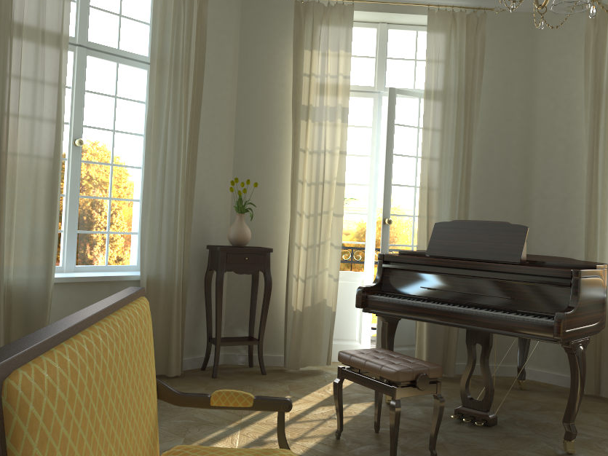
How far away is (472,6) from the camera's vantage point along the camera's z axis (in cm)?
598

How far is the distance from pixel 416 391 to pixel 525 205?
3.09 metres

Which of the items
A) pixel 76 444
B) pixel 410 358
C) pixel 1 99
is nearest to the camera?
pixel 76 444

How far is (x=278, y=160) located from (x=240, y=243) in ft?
3.07

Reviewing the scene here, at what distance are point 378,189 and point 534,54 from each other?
24.3 feet

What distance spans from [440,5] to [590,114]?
1667 millimetres

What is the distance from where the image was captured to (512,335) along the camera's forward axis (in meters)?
4.00

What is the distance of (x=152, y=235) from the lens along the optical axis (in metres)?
5.31

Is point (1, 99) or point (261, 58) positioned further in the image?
point (261, 58)

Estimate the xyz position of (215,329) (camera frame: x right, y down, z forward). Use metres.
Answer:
(-0.76, 0.87, 5.55)

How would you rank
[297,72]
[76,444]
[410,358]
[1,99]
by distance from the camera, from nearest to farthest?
[76,444] < [410,358] < [1,99] < [297,72]

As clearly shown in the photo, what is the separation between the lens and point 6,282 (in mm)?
4403

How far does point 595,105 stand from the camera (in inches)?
220

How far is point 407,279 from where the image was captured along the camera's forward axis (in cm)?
477

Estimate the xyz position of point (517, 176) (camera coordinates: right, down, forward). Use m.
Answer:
(2.04, -0.49, 6.20)

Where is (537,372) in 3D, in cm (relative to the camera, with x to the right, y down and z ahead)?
(217, 134, 606)

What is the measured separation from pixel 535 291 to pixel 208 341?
9.45 ft

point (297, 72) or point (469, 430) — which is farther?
point (297, 72)

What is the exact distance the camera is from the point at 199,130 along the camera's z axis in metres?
5.51

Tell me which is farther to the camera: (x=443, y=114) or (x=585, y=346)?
(x=443, y=114)

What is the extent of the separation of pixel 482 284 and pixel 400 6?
3.06m

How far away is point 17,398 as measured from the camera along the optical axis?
1.10 meters

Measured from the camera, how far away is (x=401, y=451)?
3947mm
